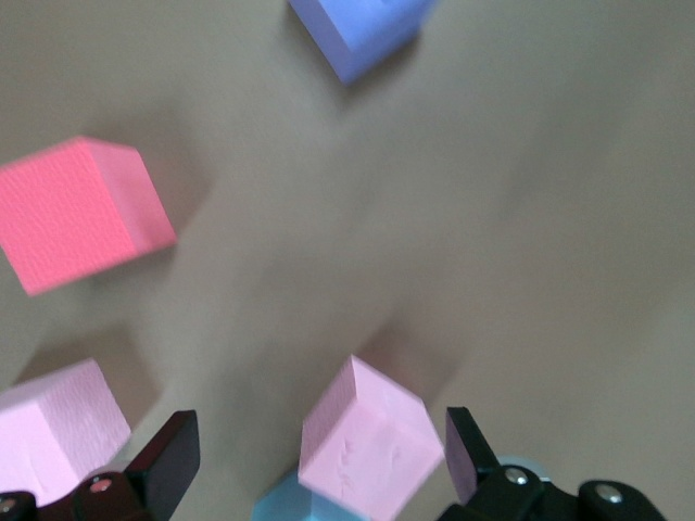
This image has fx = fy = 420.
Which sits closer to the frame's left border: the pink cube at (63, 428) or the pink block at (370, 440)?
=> the pink cube
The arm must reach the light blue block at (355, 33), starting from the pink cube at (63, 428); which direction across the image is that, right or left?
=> right
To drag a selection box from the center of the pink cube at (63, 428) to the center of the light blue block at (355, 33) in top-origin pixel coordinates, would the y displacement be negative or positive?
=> negative
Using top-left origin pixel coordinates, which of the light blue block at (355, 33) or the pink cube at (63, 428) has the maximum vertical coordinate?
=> the pink cube
